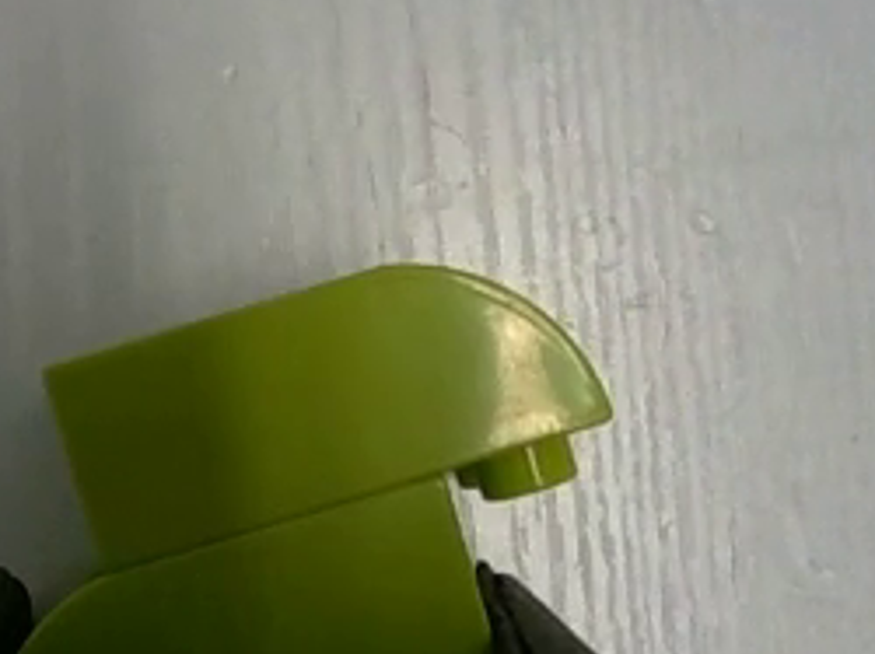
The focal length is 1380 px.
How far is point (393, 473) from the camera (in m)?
0.122
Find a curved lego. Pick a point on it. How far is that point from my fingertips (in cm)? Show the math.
Where the fingertips would meet: pixel (250, 607), depth ~ 14.9 cm
Curved lego: pixel (365, 382), depth ~ 12.1 cm
Ahead = object depth - fingertip depth = 12.1 - 14.9 = -2.8 cm
Right of the fingertips ~ 1.1 cm
Down from the fingertips ~ -2.3 cm
Straight-line distance = sqrt(ahead**2 + right**2 + down**2) = sqrt((-2.8)**2 + 1.1**2 + (-2.3)**2) = 3.8 cm
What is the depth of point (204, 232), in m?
0.150
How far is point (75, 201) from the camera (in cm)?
14.9
